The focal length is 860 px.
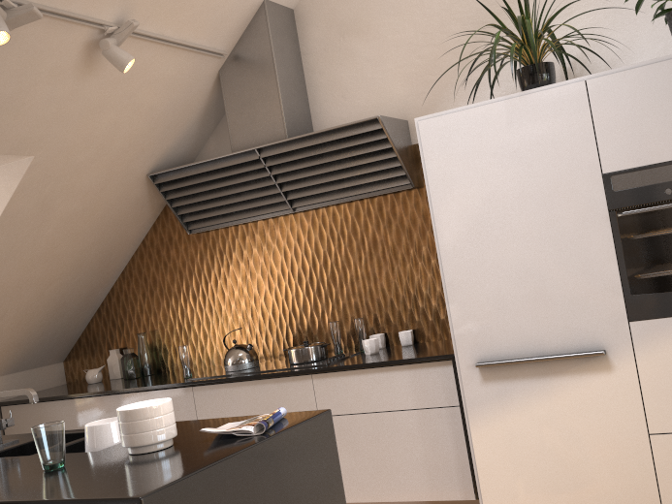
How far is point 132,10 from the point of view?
13.1 feet

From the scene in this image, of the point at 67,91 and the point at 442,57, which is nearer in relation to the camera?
the point at 67,91

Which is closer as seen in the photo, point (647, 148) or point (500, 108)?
point (647, 148)

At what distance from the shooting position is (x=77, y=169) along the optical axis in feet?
14.9

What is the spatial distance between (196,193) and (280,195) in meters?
0.69

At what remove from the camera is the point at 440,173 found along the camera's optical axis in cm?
374

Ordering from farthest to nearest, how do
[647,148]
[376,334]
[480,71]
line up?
[376,334] → [480,71] → [647,148]

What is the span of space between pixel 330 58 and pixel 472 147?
148cm

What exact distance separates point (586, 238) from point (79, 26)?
2389 mm

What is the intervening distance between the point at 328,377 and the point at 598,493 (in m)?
1.40

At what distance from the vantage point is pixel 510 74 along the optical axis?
4.37m

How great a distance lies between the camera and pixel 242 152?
4.74 m

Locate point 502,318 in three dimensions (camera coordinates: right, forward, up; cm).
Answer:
(71, 365, -28)

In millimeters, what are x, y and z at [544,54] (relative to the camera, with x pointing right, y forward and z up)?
(941, 3854, 891)

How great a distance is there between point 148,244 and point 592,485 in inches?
125

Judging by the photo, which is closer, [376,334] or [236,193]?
[376,334]

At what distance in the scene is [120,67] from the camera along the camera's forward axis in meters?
3.89

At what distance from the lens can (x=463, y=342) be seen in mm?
3744

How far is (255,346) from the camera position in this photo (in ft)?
17.0

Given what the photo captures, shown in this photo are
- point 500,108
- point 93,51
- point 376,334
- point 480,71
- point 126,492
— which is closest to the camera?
point 126,492

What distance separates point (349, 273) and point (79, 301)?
1.86 meters

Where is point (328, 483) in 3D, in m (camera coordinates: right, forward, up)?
(-0.03, 2.94, -0.79)

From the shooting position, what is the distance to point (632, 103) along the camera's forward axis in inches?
132
